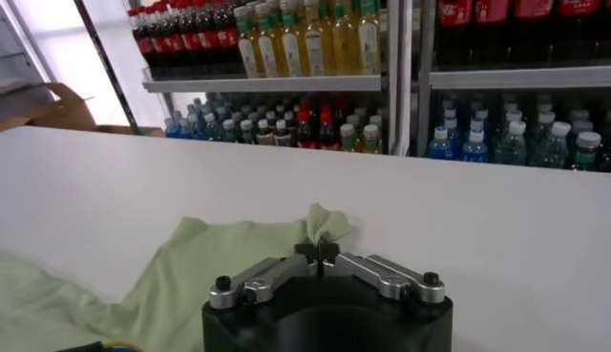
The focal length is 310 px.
**Please report the distance between the lens and point (461,120).**
88.1 cm

**From this vantage point, how far off is point (246,135)?**
105.1 cm

**Q: distance between point (10,144) and point (67,52)?**
219.0 cm

**Tell me the distance between point (230,139) and point (490,60).**
80.0 cm

**Camera distance of point (490,60)?**
67.8 cm

